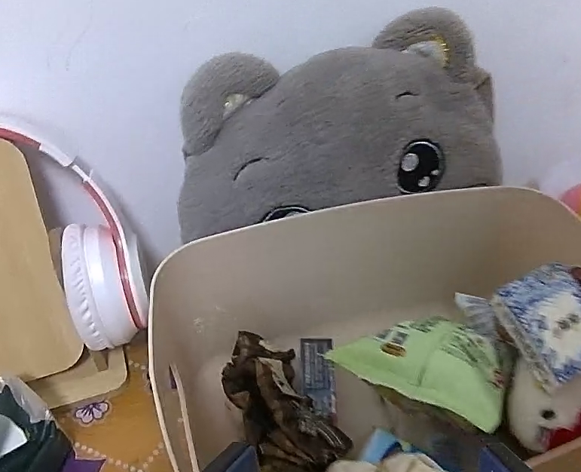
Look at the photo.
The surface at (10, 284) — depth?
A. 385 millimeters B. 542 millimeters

A.

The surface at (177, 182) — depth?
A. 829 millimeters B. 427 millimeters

B.

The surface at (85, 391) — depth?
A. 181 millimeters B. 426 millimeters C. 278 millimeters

B.

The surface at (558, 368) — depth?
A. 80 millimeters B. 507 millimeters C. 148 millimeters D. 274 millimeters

D.

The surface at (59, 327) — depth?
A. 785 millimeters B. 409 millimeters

B.

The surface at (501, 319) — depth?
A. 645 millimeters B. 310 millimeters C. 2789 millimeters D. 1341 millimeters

B.

